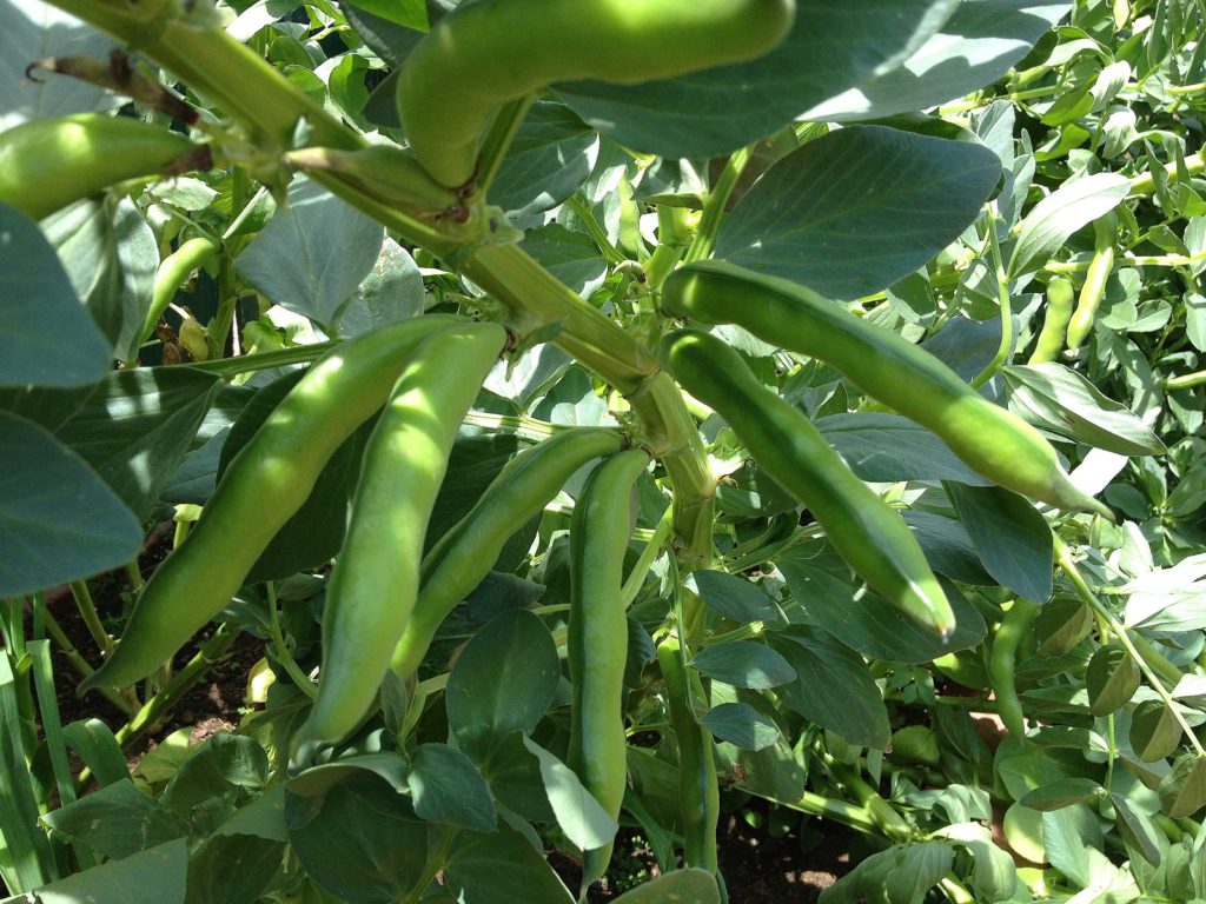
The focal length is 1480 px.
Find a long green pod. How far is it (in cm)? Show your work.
Position in the image: (878, 372)
Opposite edges: (683, 267), (1110, 513)
Size in pixels = sqrt((1110 - 683)^2 + (513 - 267)^2) = 493 px
Actual size: about 13.7 cm
Distance from the camera = focal length * actual size / size in pixels = 1480 * 13.7 / 493 = 41.1 cm
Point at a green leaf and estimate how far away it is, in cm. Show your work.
Position in the image: (859, 210)
Opposite edges: (716, 248), (999, 168)
Size in pixels = sqrt((999 - 716)^2 + (248 - 168)^2) = 294 px
Actual size: about 9.2 cm
Distance from the camera = focal length * actual size / size in pixels = 1480 * 9.2 / 294 = 46.3 cm
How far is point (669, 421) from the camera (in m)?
0.486
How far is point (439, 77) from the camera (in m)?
0.336
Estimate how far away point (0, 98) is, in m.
0.404
